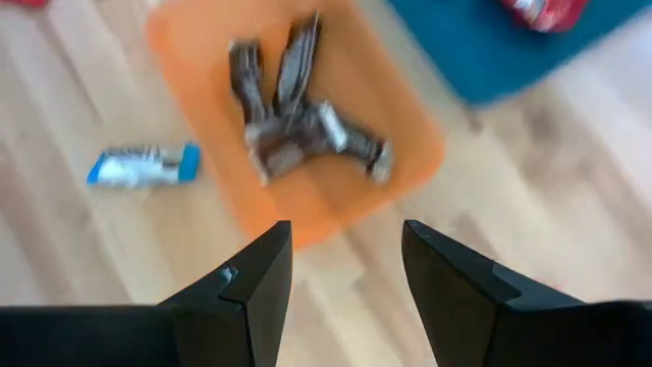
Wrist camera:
In the gripper's forward direction, the gap from the tips to the orange bin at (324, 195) measures 0.14 meters.
Compared with the jaws, the orange bin is off to the left.
